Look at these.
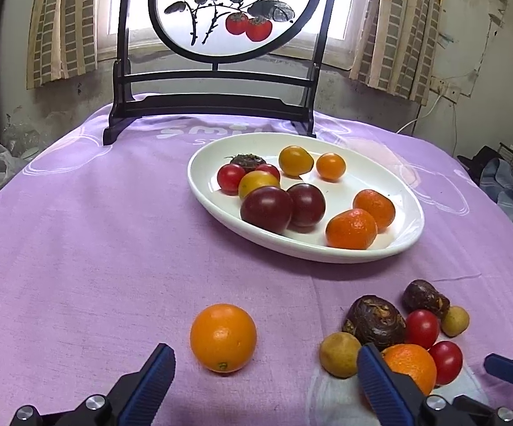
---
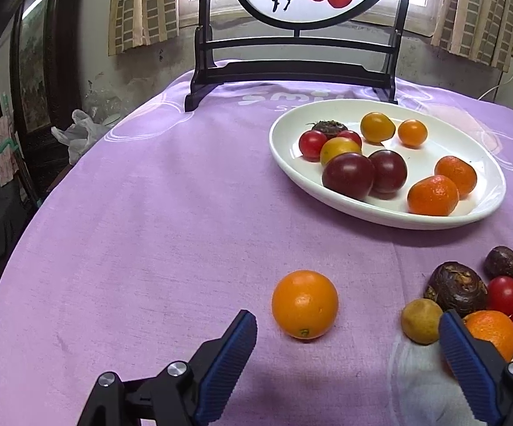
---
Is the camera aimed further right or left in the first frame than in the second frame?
right

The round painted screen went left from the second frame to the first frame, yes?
yes

